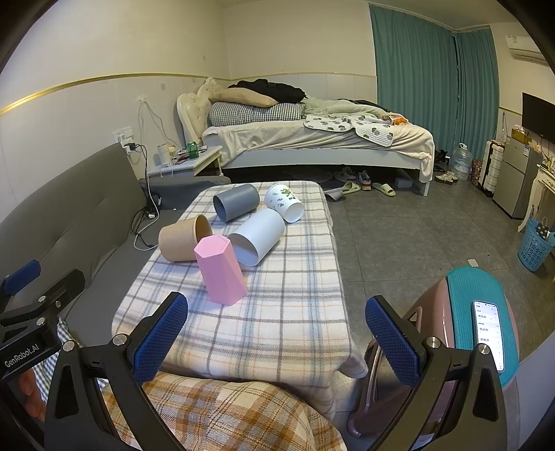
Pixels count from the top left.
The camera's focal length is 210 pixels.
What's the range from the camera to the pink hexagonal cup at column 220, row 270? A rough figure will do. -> 28 cm
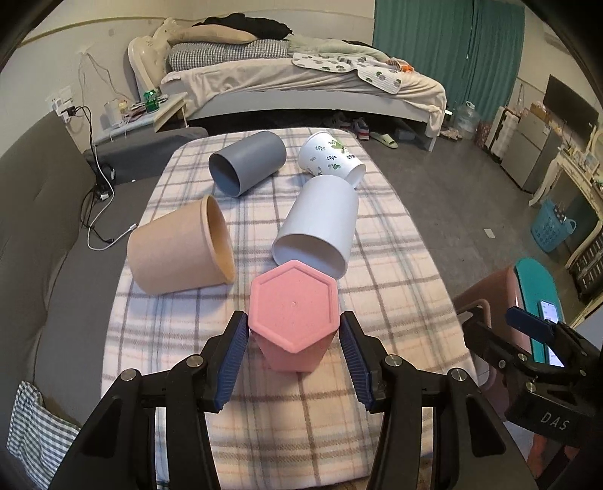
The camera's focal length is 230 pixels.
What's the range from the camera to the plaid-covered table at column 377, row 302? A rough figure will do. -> 22 cm
